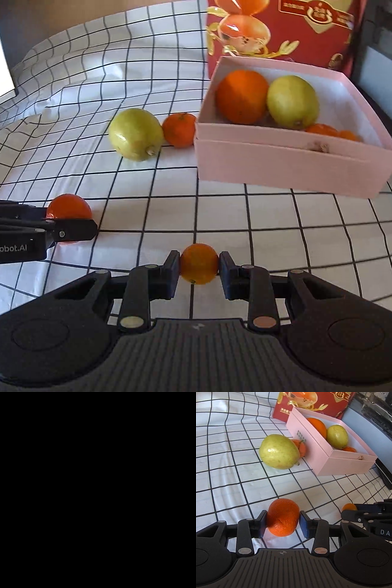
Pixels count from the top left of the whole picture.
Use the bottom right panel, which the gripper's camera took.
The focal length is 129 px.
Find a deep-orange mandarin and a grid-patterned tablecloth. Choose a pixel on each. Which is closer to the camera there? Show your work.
Deep-orange mandarin: at (283, 517), depth ≈ 12.5 cm
Grid-patterned tablecloth: at (196, 475), depth ≈ 17.9 cm
Depths: 12.5 < 17.9
Answer: deep-orange mandarin
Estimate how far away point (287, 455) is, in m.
0.20
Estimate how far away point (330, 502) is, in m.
0.22
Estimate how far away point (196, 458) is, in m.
0.20
